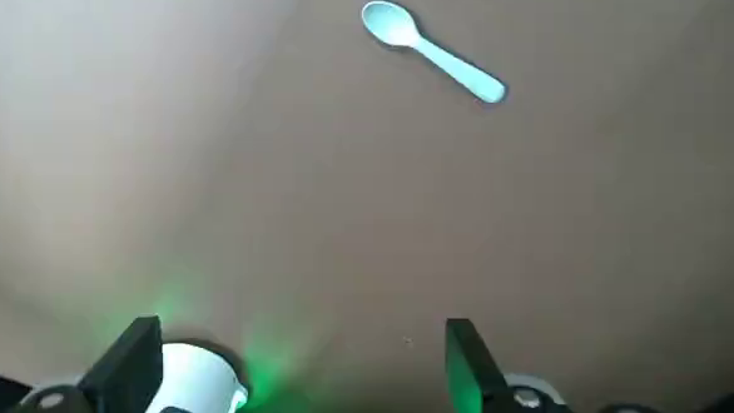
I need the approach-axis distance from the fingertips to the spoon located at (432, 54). About 0.313 m.
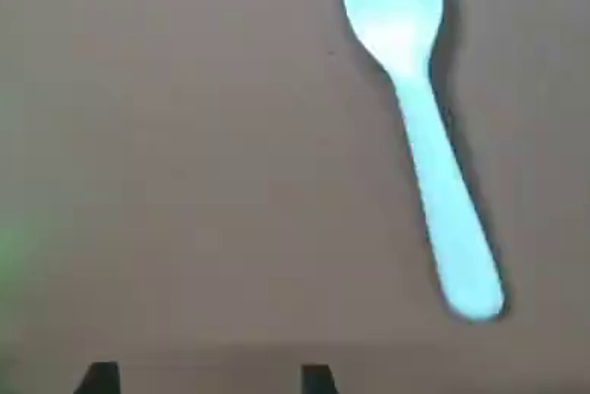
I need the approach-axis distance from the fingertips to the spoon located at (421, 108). About 0.066 m.
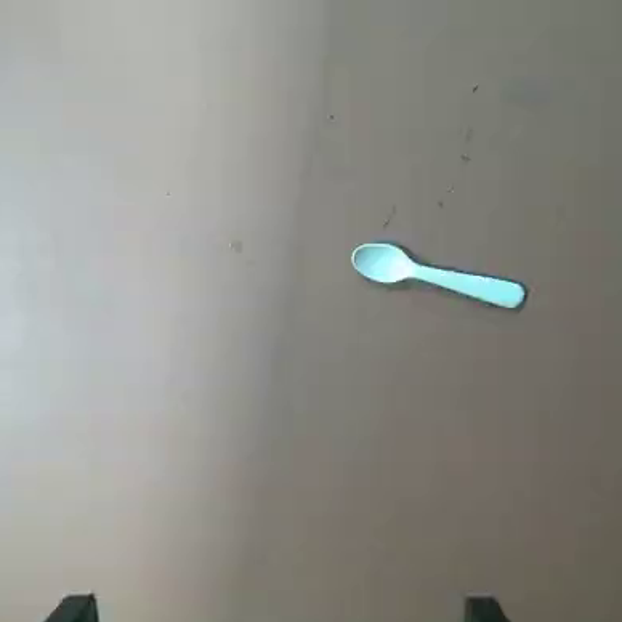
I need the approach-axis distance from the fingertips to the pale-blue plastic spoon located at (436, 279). About 0.415 m.
